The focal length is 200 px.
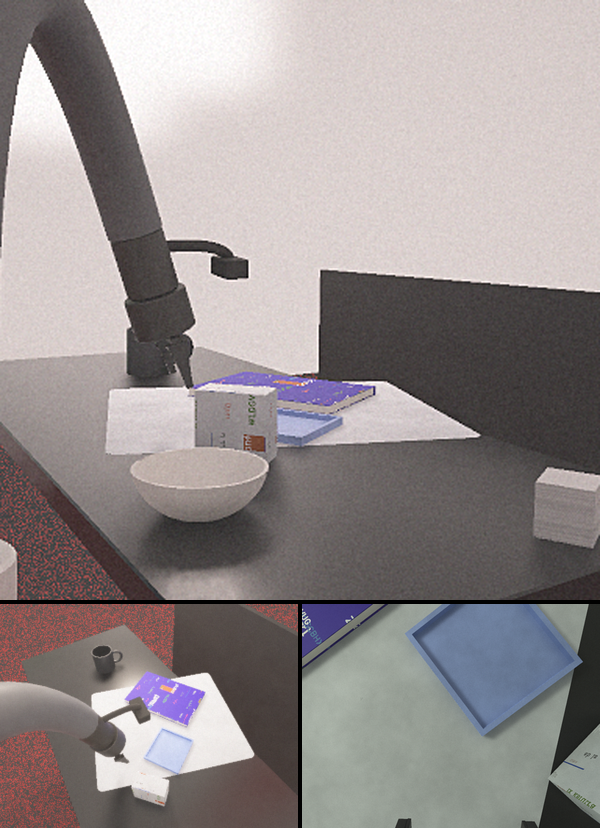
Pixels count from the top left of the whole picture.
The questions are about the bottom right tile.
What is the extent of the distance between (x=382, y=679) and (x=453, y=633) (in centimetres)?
8.1

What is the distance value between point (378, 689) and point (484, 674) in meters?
0.102

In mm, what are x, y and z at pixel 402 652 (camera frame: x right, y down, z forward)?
(-47, -61, 193)

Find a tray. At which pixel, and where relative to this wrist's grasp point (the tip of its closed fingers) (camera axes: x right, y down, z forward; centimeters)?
(492, 656), offset (2.9, -11.9, 6.6)

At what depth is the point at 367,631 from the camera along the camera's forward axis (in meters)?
0.196

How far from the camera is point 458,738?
0.613ft

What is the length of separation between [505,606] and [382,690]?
0.140 meters

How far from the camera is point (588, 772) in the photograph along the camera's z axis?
0.466 ft

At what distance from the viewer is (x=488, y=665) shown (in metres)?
0.184

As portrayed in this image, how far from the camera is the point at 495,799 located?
0.183 m

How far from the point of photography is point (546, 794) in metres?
0.180

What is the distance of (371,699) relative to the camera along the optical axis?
194 mm

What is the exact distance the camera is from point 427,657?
0.593 ft

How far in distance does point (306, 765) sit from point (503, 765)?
19.1 centimetres

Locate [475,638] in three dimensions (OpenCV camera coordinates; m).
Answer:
(0.023, -0.072, 0.185)
